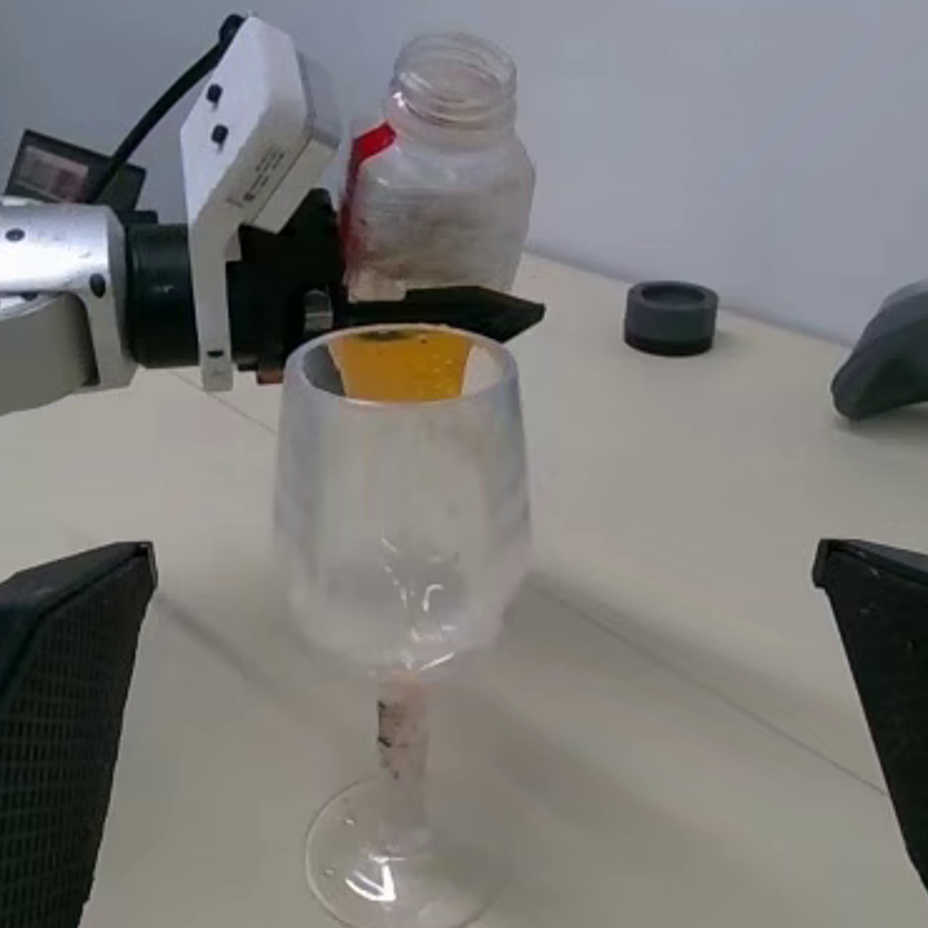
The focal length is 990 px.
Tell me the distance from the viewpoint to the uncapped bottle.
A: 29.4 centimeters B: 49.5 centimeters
A
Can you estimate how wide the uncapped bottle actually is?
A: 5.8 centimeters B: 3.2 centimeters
A
